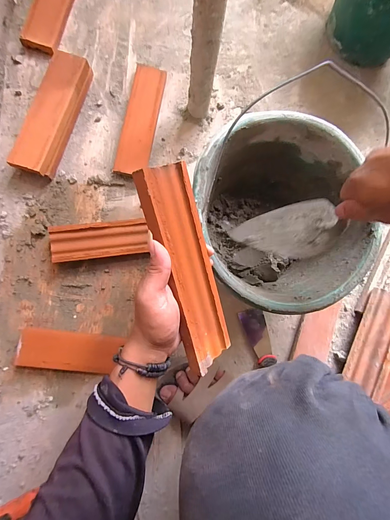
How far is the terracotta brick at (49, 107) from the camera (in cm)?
48.1
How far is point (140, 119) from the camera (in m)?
0.496
